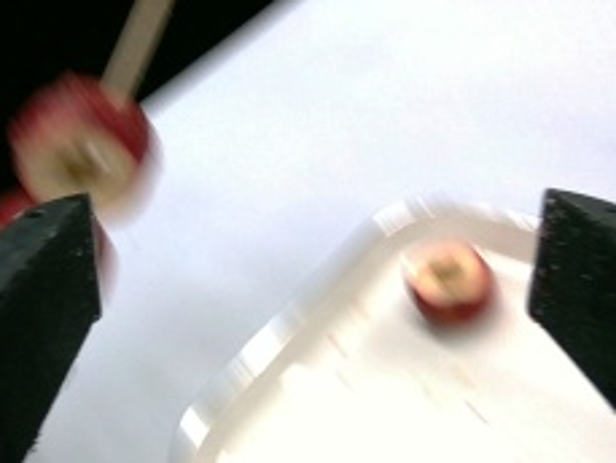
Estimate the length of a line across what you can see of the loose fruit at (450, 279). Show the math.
True size ≈ 2.7 cm
Edge pixels: (416, 297), (485, 262)
Size in pixels = sqrt((485 - 416)^2 + (297 - 262)^2) = 77 px
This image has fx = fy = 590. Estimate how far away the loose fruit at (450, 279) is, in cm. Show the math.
Distance = focal length * true size / size in pixels = 590 * 2.7 / 77 = 20.7 cm
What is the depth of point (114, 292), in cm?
32.8
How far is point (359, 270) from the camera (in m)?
0.237
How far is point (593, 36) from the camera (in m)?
0.321
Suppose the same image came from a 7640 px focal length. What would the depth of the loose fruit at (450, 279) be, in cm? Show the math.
Distance = focal length * true size / size in pixels = 7640 * 2.7 / 77 = 267.9 cm
